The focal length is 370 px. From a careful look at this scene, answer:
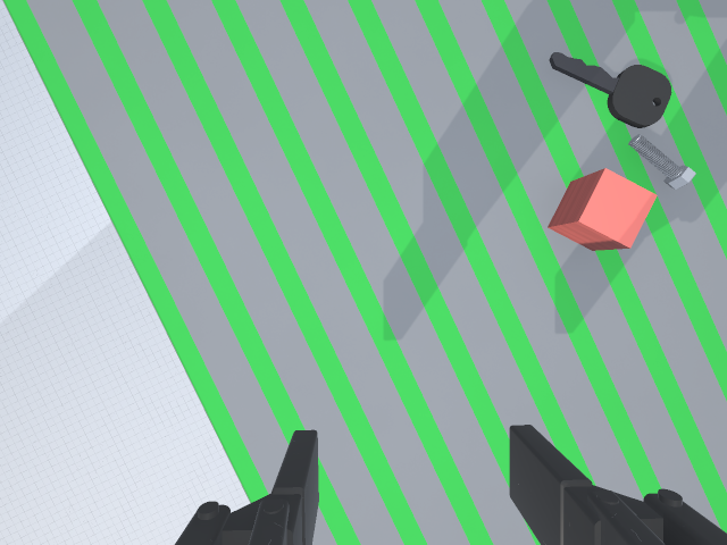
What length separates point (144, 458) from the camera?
3.222 ft

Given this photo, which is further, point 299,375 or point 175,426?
point 175,426

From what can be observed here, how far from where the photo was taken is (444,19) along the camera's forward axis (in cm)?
17.0

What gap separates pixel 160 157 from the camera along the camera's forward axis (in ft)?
0.550

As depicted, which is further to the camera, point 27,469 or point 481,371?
point 27,469

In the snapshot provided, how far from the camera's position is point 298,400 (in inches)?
6.75

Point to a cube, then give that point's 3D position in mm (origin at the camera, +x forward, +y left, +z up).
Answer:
(602, 211), at (150, -96, 24)

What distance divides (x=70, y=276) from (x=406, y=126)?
111.7 cm

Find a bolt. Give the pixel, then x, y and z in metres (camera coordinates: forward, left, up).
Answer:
(662, 162), at (0.168, -0.135, 0.049)

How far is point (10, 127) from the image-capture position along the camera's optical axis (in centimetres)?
95.8

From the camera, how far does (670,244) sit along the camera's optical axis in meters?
0.175

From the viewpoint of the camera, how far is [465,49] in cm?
17.1

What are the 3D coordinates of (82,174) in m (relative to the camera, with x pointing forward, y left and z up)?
(0.965, 0.727, 0.254)

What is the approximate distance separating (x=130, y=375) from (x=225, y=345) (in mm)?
1004

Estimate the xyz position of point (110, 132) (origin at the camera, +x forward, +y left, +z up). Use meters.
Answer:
(0.167, 0.113, 0.063)

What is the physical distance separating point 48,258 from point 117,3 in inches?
42.15

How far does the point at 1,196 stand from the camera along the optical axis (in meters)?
0.960

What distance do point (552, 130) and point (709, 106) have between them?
75mm

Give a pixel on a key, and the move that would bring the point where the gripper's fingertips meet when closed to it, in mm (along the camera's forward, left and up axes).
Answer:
(623, 89), offset (38, -100, 151)
